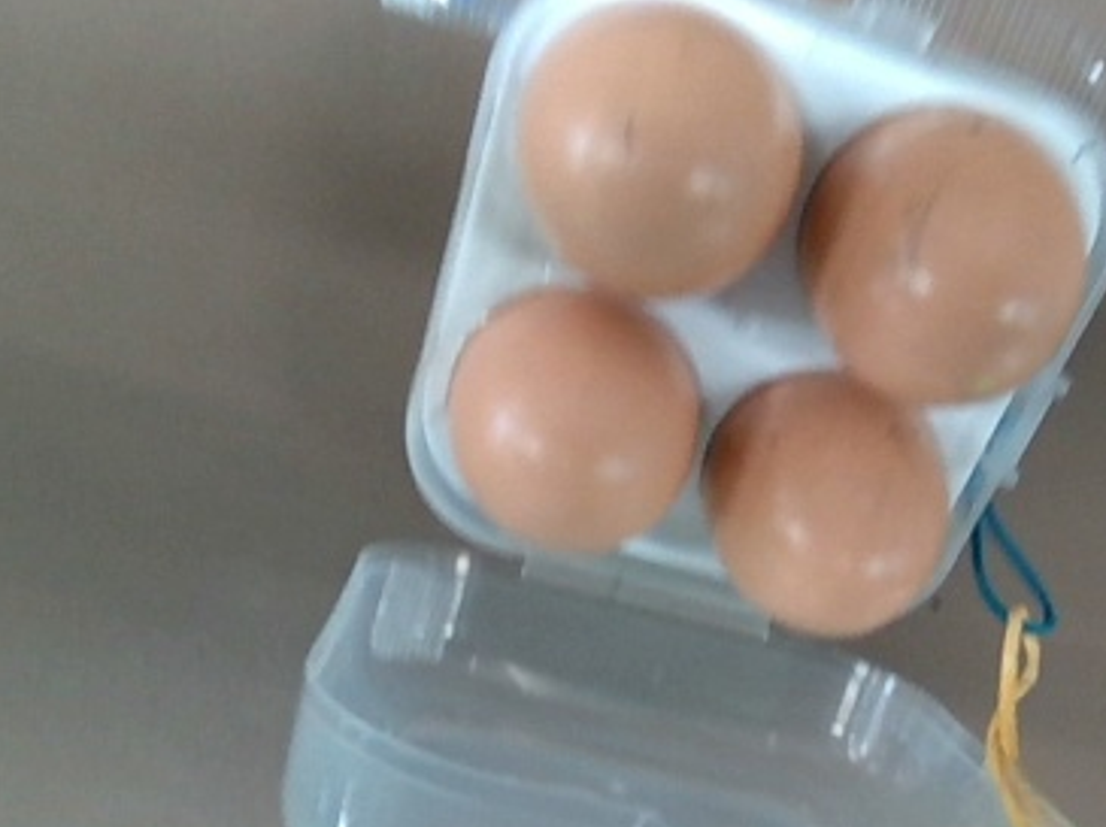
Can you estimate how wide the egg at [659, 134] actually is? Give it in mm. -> 40
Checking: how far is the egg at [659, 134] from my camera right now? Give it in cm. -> 16
